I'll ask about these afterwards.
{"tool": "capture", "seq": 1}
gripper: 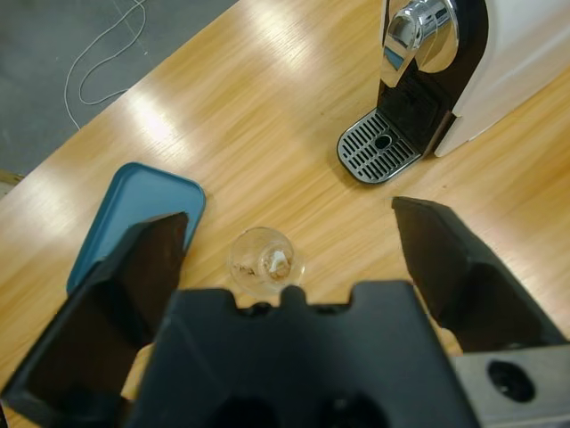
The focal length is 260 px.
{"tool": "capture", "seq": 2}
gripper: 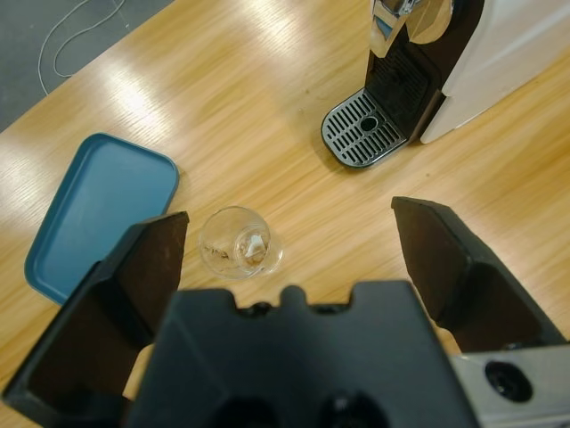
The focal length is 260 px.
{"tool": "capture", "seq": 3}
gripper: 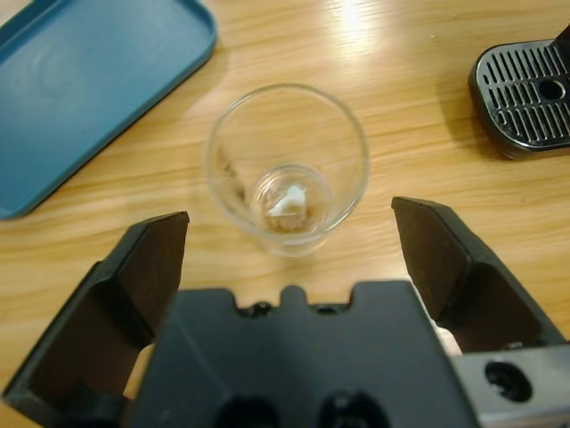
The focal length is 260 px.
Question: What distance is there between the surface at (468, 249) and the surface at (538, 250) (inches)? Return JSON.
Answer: {"value_in": 6.5}

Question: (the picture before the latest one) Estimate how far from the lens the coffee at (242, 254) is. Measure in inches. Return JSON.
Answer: {"value_in": 13.1}

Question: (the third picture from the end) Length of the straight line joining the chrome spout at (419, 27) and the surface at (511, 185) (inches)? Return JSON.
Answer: {"value_in": 9.3}

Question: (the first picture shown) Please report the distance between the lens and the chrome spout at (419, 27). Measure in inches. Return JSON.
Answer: {"value_in": 6.6}

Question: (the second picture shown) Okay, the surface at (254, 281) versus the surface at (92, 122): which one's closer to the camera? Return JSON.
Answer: {"value": "surface at (254, 281)"}

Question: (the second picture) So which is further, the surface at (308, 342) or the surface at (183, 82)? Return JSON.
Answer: {"value": "surface at (183, 82)"}

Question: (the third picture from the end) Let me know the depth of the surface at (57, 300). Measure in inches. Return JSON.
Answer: {"value_in": 16.4}

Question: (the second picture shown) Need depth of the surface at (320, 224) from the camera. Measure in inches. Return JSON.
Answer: {"value_in": 12.8}

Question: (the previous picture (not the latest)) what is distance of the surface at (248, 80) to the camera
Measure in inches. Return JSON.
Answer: {"value_in": 14.5}

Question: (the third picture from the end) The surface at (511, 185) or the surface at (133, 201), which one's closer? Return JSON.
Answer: {"value": "surface at (511, 185)"}

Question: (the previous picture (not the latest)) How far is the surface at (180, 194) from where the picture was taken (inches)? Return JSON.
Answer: {"value_in": 14.2}

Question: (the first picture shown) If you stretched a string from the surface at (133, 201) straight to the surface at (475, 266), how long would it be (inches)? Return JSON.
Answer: {"value_in": 18.1}

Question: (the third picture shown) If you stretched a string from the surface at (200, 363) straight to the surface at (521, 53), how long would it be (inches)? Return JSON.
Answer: {"value_in": 10.8}

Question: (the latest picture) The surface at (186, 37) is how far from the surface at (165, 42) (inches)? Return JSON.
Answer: {"value_in": 0.7}

